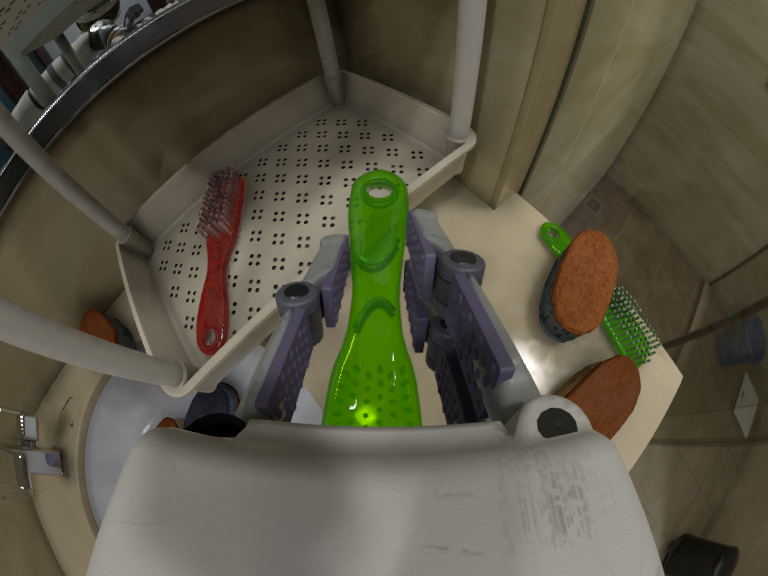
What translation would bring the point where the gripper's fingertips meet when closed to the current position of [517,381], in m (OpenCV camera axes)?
(0.030, 0.027, -0.076)

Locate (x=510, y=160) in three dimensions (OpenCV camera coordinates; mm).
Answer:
(115, -116, 238)

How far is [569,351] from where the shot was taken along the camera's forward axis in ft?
0.80

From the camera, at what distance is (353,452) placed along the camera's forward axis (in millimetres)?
38

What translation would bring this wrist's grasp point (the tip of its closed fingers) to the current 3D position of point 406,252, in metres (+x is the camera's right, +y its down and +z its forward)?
(0.026, -0.028, 0.167)

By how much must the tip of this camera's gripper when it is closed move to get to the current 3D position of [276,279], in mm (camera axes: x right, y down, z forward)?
(-83, 1, 97)

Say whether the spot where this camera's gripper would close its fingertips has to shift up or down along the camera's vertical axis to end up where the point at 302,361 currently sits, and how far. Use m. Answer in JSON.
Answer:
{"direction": "down", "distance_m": 0.030}

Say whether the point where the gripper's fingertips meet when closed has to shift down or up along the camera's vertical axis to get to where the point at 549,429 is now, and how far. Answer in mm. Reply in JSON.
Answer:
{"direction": "down", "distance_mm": 31}

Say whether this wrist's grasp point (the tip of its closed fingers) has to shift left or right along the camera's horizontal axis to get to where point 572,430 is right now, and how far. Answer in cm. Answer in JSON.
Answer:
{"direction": "right", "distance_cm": 3.4}

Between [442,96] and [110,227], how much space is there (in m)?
0.34

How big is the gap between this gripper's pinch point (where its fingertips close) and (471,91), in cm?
15.0

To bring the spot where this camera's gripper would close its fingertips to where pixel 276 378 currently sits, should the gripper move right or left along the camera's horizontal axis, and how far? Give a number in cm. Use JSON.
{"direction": "left", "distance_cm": 2.3}

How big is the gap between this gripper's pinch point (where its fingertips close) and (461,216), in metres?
0.21

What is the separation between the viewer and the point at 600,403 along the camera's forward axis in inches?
7.40

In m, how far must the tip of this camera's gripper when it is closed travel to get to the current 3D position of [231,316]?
0.15

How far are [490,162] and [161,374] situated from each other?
32.0 cm

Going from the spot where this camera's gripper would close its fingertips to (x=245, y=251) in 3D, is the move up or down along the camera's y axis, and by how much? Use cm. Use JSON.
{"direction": "up", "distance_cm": 2.4}

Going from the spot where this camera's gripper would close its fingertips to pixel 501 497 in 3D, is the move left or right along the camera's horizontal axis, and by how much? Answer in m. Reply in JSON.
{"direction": "right", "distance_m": 0.018}

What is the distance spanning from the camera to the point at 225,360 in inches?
7.05

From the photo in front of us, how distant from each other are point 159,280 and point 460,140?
0.31 m
